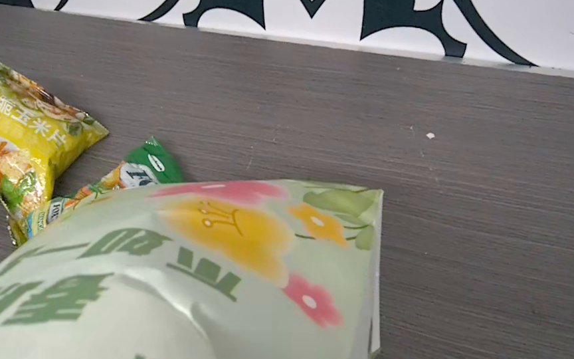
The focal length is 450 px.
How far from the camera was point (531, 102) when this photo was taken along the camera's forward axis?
480 millimetres

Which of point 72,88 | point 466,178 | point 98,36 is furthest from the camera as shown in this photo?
point 98,36

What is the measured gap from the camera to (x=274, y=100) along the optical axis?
1.647 ft

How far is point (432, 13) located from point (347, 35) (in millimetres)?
99

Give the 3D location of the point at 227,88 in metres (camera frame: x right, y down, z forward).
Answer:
(-0.072, -0.095, 0.516)

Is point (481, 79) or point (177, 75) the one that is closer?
point (481, 79)

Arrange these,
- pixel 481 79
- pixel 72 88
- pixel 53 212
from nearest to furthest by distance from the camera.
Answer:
pixel 53 212 < pixel 481 79 < pixel 72 88

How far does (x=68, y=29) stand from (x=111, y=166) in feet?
0.882

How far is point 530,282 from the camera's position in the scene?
1.194 ft

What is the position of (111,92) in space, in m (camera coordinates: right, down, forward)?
(-0.212, -0.096, 0.524)

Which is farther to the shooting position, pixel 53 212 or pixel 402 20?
pixel 402 20

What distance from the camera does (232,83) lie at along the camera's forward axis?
522 mm

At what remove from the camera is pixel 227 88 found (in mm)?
518

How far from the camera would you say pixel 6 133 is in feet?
1.311

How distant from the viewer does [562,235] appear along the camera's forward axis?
388mm

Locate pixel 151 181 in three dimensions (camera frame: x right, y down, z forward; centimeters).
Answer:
(-12.8, 0.3, 40.5)

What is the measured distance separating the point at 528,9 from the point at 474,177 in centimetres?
19.4

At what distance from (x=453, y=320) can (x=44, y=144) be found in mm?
385

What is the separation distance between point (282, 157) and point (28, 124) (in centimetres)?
24.5

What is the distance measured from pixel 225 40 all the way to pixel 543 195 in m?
0.384

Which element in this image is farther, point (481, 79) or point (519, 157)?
point (481, 79)

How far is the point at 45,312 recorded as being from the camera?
0.087 metres

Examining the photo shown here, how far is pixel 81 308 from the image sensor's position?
8.9cm
